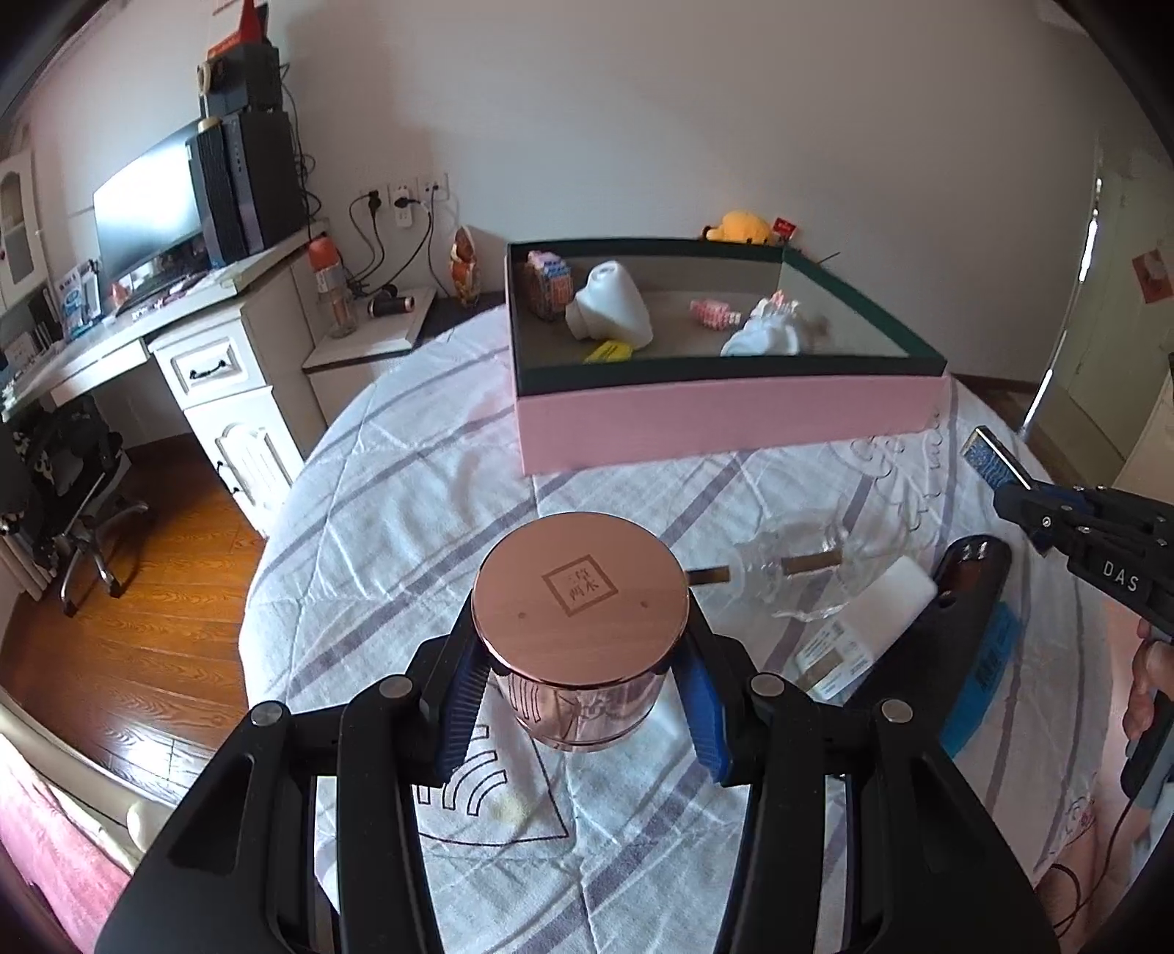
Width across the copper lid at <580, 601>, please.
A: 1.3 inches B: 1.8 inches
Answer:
B: 1.8 inches
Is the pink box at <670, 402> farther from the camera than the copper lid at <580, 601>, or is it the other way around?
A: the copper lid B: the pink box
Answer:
B: the pink box
